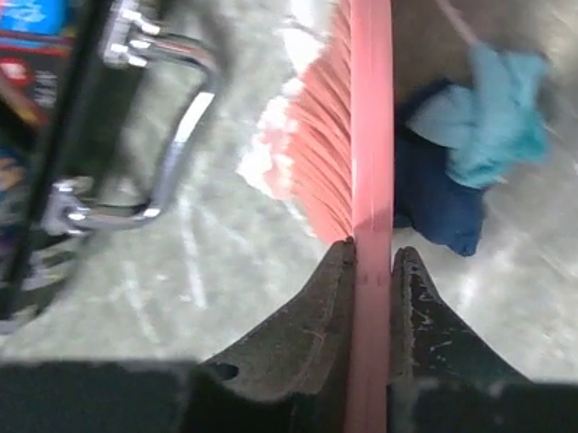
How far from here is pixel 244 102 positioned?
0.887ft

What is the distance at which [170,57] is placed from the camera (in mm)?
252

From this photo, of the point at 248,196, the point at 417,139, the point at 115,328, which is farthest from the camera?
the point at 115,328

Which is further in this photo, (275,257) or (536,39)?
(275,257)

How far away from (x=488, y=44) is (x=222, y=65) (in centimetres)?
11.5

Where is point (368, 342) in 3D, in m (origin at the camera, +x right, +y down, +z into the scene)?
(0.015, 0.023, 0.116)

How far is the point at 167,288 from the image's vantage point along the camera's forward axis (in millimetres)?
339

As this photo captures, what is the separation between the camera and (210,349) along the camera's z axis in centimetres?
33.9

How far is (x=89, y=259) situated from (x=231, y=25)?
0.166 metres

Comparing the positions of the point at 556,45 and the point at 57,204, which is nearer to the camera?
the point at 556,45

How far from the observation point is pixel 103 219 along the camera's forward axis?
30.5cm

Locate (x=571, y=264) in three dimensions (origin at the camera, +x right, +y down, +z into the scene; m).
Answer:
(0.104, 0.018, 0.217)

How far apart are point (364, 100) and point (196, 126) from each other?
154 millimetres

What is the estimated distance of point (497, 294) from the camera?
0.781 ft

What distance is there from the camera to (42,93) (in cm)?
29.8

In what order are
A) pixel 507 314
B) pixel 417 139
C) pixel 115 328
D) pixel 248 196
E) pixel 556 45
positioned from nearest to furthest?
pixel 556 45 → pixel 417 139 → pixel 507 314 → pixel 248 196 → pixel 115 328

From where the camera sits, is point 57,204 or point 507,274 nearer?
point 507,274

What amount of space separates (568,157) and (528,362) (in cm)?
8.8

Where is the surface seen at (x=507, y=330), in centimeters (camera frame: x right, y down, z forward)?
(8.7, 4.6, 24.2)

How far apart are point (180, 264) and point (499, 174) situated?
6.99 inches

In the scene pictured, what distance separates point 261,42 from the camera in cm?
25.5

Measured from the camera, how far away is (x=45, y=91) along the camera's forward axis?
0.972ft

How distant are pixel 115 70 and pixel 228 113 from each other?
1.86 inches
